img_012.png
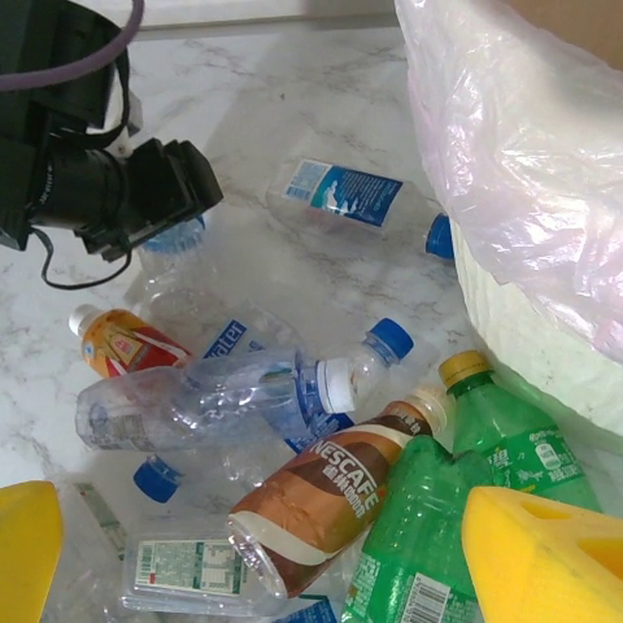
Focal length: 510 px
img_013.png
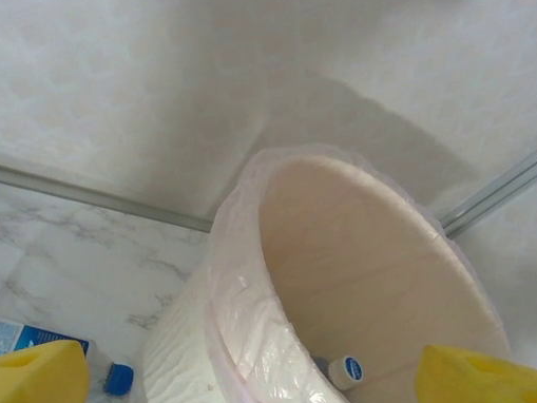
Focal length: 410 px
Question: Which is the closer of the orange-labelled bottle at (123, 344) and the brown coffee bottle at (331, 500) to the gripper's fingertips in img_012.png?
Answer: The brown coffee bottle

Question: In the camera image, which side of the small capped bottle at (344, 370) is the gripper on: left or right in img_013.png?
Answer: Left

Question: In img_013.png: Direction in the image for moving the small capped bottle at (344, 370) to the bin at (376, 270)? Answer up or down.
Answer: Up

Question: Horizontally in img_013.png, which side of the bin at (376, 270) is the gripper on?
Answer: Left

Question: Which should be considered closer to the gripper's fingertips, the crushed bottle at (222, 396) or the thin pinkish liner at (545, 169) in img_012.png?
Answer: The thin pinkish liner

